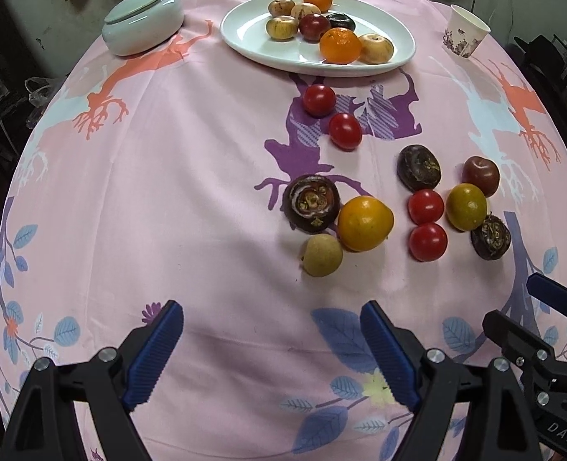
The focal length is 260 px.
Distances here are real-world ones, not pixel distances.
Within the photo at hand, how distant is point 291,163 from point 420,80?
22.0 cm

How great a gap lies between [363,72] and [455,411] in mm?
325

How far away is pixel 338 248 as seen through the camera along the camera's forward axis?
16.9cm

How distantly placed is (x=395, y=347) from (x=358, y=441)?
119 millimetres

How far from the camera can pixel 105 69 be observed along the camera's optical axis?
0.274 meters

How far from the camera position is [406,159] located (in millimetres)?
191

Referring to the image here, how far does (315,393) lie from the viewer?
0.151m

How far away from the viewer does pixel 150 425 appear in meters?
0.140

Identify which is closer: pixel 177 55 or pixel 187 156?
pixel 187 156

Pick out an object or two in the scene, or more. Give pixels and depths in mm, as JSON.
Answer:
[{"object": "pink printed tablecloth", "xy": [195, 202], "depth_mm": 199}, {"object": "white oval ceramic plate", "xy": [270, 49], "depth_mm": 259}]

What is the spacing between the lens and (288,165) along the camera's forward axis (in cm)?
20.9

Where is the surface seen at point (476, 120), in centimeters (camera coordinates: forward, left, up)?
(23.1, -24.3, 13.7)

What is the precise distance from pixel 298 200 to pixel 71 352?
244 mm

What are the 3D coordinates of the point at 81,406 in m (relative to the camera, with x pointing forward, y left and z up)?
(0.137, 0.183, -0.163)

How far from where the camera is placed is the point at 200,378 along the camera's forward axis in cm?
15.6

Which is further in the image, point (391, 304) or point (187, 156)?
point (187, 156)

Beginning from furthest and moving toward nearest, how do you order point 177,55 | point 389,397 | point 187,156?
point 177,55, point 187,156, point 389,397

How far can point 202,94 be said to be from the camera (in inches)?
9.35
